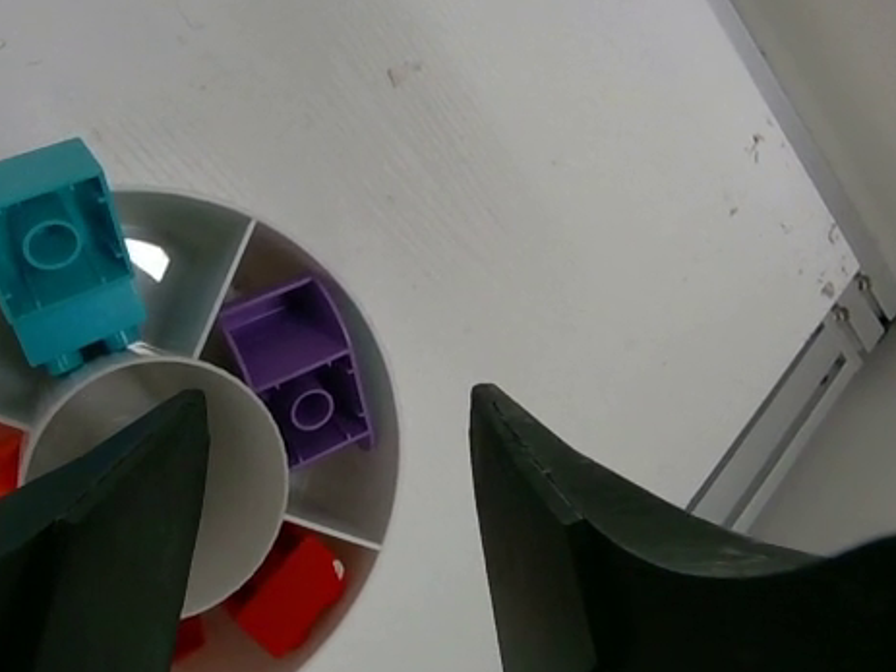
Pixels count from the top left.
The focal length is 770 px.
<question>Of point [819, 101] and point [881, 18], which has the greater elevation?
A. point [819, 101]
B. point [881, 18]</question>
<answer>B.</answer>
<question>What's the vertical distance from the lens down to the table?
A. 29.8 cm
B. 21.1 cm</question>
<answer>A.</answer>
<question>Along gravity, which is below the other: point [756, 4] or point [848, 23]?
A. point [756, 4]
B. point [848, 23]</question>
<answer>A.</answer>
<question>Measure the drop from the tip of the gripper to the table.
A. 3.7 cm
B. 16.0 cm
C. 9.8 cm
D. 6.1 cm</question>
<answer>B.</answer>
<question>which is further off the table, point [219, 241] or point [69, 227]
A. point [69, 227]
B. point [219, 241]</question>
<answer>A.</answer>
